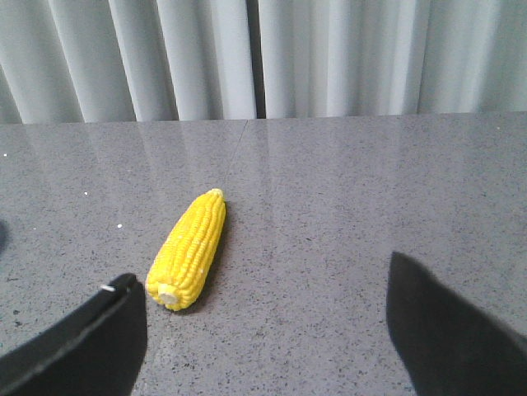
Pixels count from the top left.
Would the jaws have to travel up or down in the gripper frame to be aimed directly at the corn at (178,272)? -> down
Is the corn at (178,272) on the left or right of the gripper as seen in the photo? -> left
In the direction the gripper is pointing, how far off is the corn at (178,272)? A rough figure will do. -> about 21 cm
